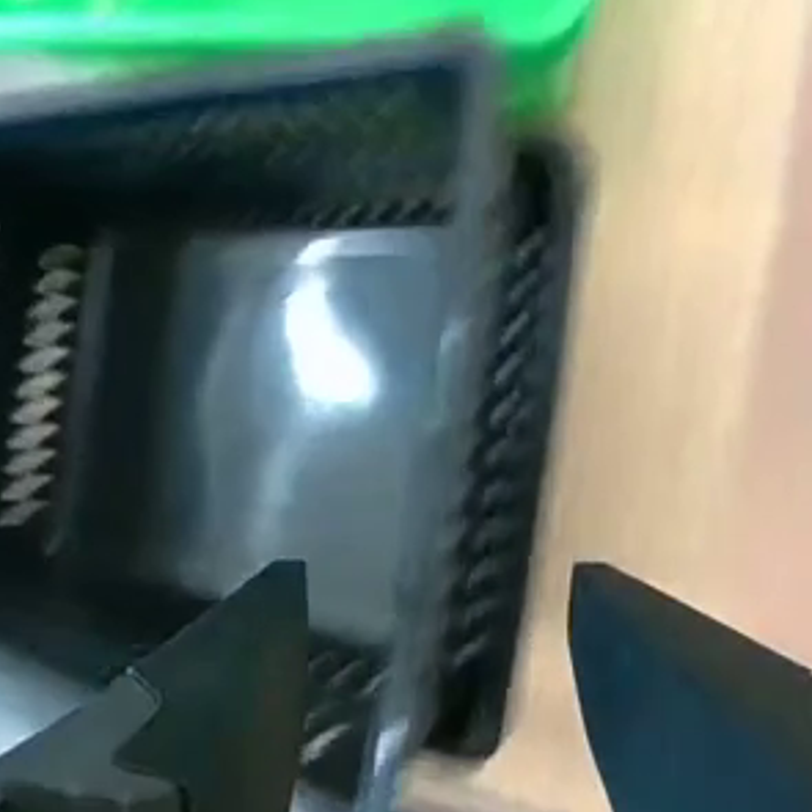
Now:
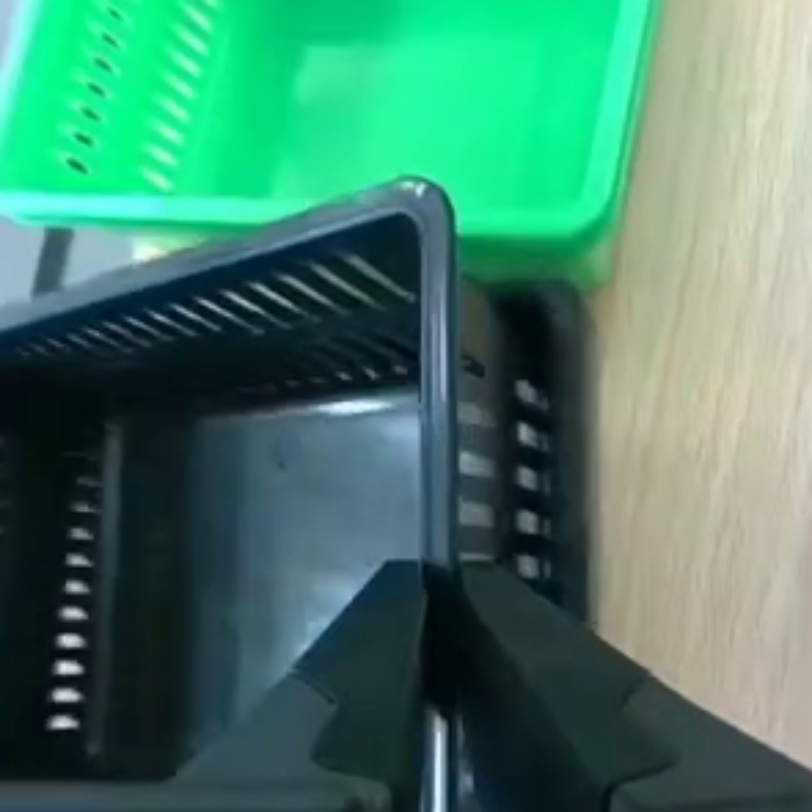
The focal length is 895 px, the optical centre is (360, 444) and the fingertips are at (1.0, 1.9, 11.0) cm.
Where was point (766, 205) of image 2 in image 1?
[728, 11]
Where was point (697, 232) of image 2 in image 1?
[658, 41]
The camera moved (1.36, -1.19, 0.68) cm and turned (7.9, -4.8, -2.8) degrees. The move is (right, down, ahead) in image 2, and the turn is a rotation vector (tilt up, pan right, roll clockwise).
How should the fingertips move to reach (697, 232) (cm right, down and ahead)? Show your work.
Same point in image 1: (658, 41)
Lens distortion: small
Without the rotation = (658, 41) rotated by (-7.9, 4.8, 2.8) degrees = (743, 188)
Shift in x = 743 - 697 = 46 px
Pixels from centre = 743 - 360 = 383 px
Depth = (focal length * move right - pixels from centre * move ahead) / shift = (895 * 1.36 - 383 * 0.68) / 46 = (1217.2 - 260.44) / 46 = 956.76 / 46 = 20.8 cm
Right of the camera = (x - centre x) * depth / focal length = (697 - 360) * 20.8 / 895 = 7.8 cm
Down from the camera = (y - centre y) * depth / focal length = (232 - 444) * 20.8 / 895 = -4.9 cm
From the fingertips = (right, down, depth) - fingertips = (7.8, -4.9, 20.8) - (1.0, 1.9, 11.0) = (6.8, -6.8, 9.8) cm
Between the fingers? no
